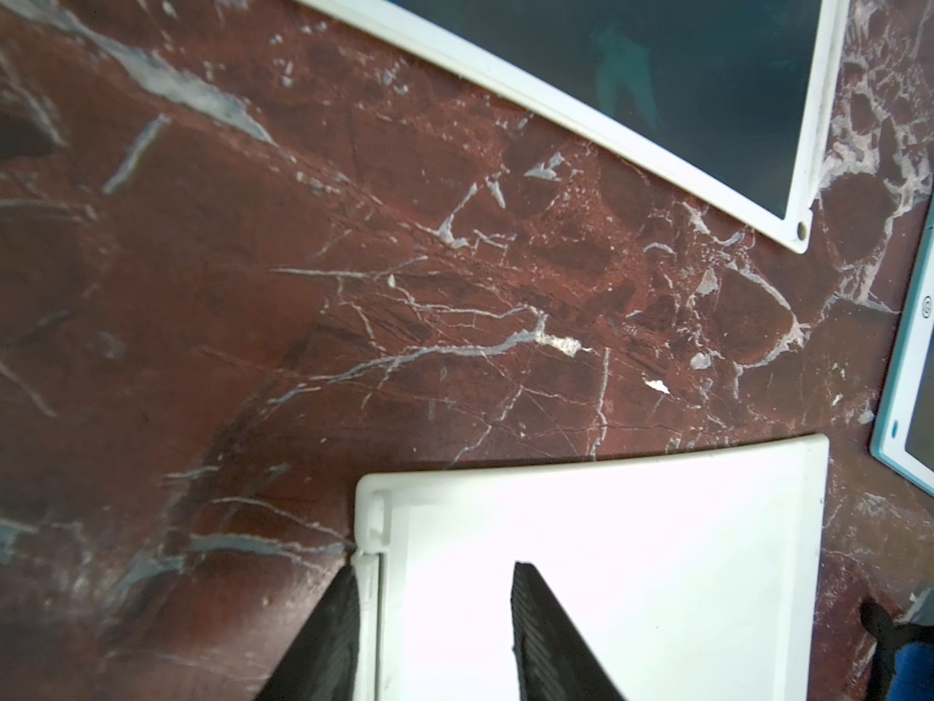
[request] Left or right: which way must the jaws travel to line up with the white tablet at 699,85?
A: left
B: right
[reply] B
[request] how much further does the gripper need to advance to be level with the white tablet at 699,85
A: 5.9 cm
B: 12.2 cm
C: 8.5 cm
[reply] B
